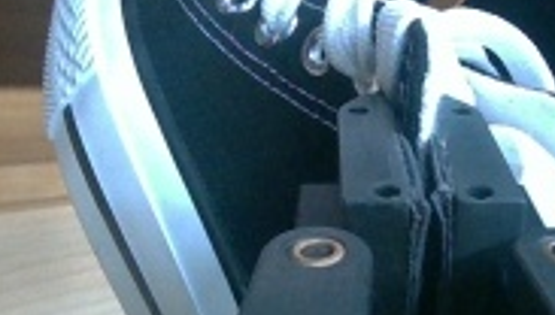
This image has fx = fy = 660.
nearer the camera, the point at (541, 10) or the point at (389, 268) - the point at (389, 268)
straight-line distance the point at (541, 10) to the point at (43, 53) - 104.7 cm
more distant of the point at (262, 304) / the point at (92, 304) - the point at (92, 304)
nearer the camera, the point at (43, 53) or the point at (19, 258) - the point at (19, 258)
the point at (31, 219) depth value - 32.8 cm
